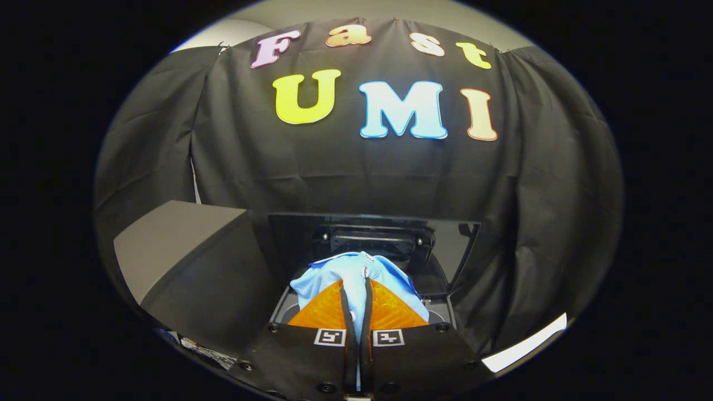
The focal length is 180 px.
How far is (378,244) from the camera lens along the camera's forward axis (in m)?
0.250

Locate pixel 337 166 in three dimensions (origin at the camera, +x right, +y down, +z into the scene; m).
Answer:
(-0.095, -0.202, 0.742)

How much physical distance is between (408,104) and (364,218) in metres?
0.619

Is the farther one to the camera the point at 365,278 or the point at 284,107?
the point at 284,107

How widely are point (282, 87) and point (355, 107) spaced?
395 millimetres

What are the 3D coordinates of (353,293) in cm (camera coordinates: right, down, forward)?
(-0.5, 6.7, 11.2)

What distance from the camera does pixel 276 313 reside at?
269 mm

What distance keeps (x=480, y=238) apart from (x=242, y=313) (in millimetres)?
1041

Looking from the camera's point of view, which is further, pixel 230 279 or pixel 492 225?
pixel 492 225

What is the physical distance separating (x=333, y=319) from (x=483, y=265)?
44.77 inches

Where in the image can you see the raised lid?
(451,245)

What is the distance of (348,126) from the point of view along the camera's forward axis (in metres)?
0.675

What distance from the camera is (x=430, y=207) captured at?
74.7 centimetres

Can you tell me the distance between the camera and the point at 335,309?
0.091 meters

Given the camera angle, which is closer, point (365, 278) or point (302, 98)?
point (365, 278)

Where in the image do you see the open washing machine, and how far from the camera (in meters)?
(440, 312), 0.286 meters

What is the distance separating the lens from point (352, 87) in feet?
1.987

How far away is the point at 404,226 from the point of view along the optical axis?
24.6 centimetres

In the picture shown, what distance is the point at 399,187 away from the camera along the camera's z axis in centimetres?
73.1
